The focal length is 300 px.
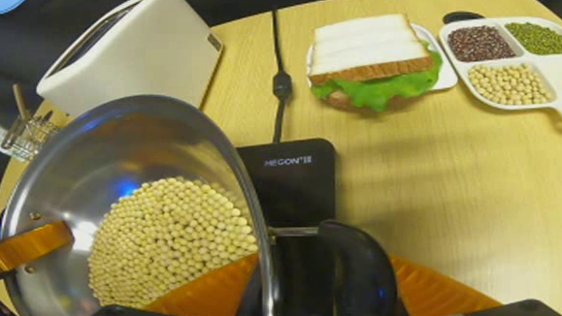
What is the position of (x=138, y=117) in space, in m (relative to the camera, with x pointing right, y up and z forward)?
(-0.109, 0.034, 0.199)

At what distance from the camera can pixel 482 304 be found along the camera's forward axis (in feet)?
0.23

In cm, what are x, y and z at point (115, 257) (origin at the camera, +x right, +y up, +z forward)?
(-14.3, -9.3, 20.1)

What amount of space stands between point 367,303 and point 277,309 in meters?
0.03

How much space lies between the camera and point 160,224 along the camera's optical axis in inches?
8.08

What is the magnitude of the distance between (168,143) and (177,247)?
87 mm

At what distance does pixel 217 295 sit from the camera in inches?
3.97

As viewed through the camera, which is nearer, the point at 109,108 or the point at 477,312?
the point at 477,312

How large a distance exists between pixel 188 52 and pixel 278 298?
302 mm

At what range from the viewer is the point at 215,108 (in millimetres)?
318

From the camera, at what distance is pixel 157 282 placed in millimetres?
179

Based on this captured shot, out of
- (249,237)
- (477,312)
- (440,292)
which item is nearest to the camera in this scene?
(477,312)

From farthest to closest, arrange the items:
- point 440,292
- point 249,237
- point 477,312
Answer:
point 249,237
point 440,292
point 477,312

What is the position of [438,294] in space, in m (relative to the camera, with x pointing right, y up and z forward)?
(0.056, -0.058, 0.085)

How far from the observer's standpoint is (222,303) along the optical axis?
9.4 centimetres

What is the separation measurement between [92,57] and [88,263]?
0.674 feet

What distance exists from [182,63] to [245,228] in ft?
0.73

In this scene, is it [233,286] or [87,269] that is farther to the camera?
[87,269]

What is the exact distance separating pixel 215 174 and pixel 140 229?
85 mm

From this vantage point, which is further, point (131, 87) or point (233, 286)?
point (131, 87)

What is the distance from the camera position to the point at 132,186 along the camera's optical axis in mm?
232

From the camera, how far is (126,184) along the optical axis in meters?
0.23

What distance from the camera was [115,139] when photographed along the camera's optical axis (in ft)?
0.70
